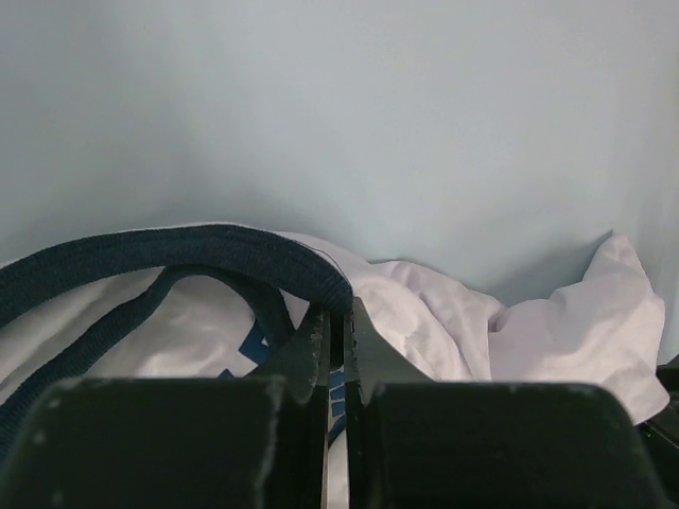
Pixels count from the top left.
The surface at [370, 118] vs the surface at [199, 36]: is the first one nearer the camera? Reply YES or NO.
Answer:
NO
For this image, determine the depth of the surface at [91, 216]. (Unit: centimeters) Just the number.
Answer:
13.9
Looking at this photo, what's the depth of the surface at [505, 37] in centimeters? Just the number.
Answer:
21.9
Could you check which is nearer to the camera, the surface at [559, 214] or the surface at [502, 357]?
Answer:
surface at [502, 357]
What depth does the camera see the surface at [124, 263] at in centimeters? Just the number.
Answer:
13.7
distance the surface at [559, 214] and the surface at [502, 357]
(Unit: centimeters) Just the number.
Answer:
11.7
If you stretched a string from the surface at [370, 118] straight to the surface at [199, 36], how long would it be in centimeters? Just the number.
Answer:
7.8
